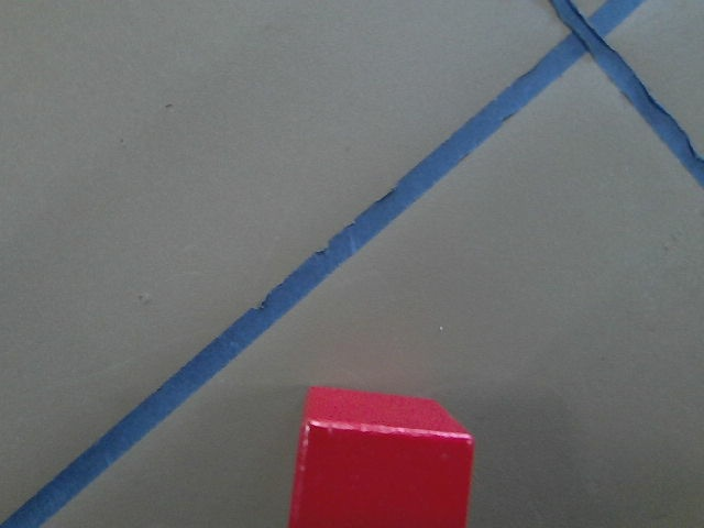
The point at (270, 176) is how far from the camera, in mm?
I'd estimate 190 mm.
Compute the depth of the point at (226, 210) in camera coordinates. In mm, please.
It's 188 mm away.
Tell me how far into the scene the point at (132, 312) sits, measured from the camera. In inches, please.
7.3 in from the camera.
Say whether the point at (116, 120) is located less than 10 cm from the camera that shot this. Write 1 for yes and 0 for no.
0
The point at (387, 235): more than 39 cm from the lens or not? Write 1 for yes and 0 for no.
0
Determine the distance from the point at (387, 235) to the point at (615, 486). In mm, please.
Around 129 mm.
